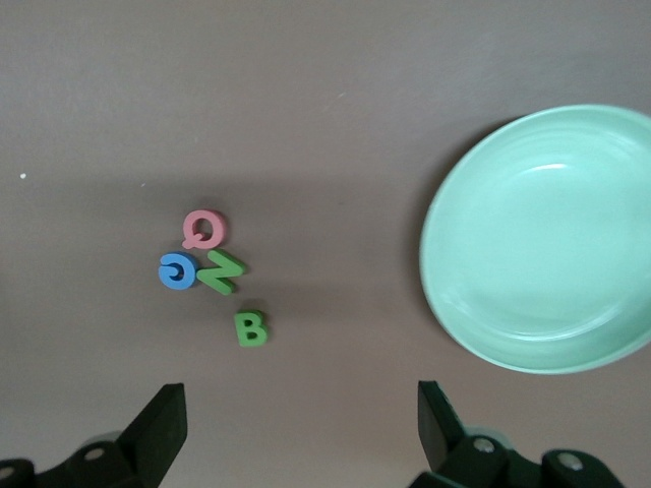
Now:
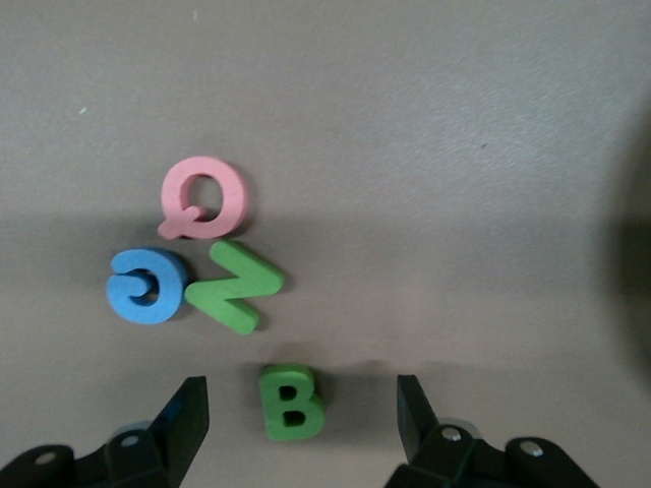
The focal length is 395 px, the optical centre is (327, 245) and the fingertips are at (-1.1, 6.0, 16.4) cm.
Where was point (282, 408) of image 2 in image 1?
[245, 330]
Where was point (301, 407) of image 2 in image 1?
[255, 330]
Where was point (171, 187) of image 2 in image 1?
[187, 224]
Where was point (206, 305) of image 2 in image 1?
[207, 280]
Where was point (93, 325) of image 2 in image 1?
[151, 290]
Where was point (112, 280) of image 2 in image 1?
[161, 268]
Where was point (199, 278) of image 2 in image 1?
[203, 267]
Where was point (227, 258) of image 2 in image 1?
[216, 258]
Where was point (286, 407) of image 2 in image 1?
[247, 329]
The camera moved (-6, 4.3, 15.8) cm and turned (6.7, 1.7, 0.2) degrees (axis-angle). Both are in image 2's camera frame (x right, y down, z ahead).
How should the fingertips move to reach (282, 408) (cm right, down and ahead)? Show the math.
Same point in image 1: (245, 330)
Lens distortion: small
With the camera's turn undone = (245, 330) rotated by (-6.7, -1.7, -0.2) degrees = (230, 381)
Disparity in x = 230 - 282 = -52 px
Pixels from centre = 230 - 327 = -97 px
Depth = (focal length · move right - pixels from centre · move ahead) / disparity = (395 · (-6) - (-97) · 15.8) / (-52) = (-2370 - (-1532.6)) / (-52) = -837.4 / (-52) = 16.1 cm
Right of the camera = (x - centre x) · depth / focal length = (282 - 327) · 16.1 / 395 = -1.8 cm
Down from the camera = (y - centre y) · depth / focal length = (408 - 245) · 16.1 / 395 = 6.6 cm
From the fingertips = (right, down, depth) - fingertips = (-1.8, 6.6, 16.1) - (-1.1, 6.0, 16.4) = (-0.7, 0.6, -0.3) cm
Between the fingers? yes
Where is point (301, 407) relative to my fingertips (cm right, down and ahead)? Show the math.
Same point in image 1: (255, 330)
Lens distortion: small
With the camera's turn undone = (255, 330) rotated by (-6.7, -1.7, -0.2) degrees = (241, 381)
Disparity in x = 241 - 301 = -60 px
Pixels from centre = 241 - 327 = -86 px
Depth = (focal length · move right - pixels from centre · move ahead) / disparity = (395 · (-6) - (-86) · 15.8) / (-60) = (-2370 - (-1358.8)) / (-60) = -1011.2 / (-60) = 16.9 cm
Right of the camera = (x - centre x) · depth / focal length = (301 - 327) · 16.9 / 395 = -1.1 cm
Down from the camera = (y - centre y) · depth / focal length = (407 - 245) · 16.9 / 395 = 6.9 cm
From the fingertips = (right, down, depth) - fingertips = (-1.1, 6.9, 16.9) - (-1.1, 6.0, 16.4) = (0.0, 0.9, 0.5) cm
Between the fingers? yes
